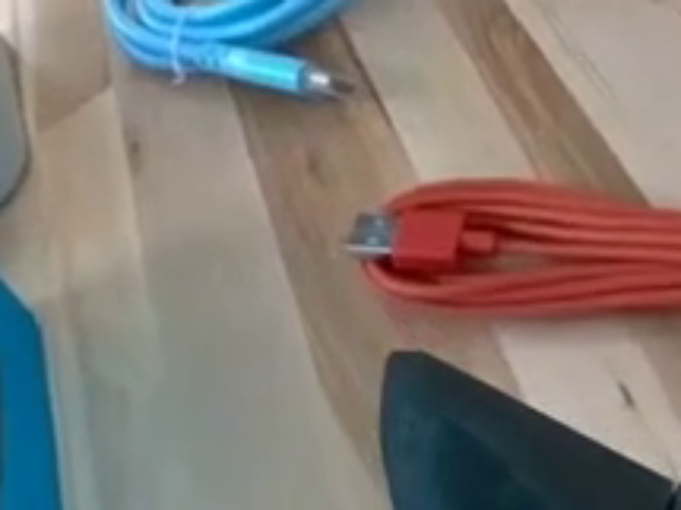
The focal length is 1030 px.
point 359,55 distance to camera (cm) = 34
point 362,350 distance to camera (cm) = 27
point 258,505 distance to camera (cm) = 26
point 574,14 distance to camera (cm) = 30
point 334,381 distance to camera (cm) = 27
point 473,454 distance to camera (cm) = 9
